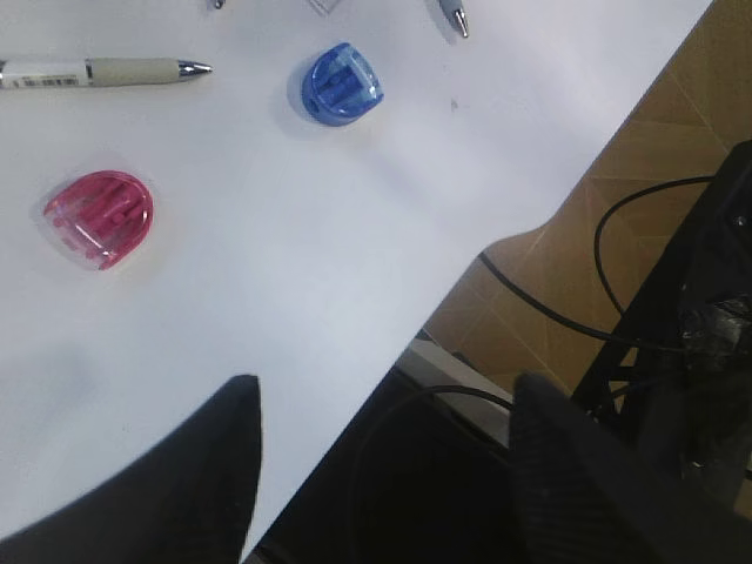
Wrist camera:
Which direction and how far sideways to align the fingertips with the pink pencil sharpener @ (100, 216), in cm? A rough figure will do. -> 12 cm to the left, more or less.
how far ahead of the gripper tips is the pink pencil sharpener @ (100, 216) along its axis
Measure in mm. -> 142 mm or so.
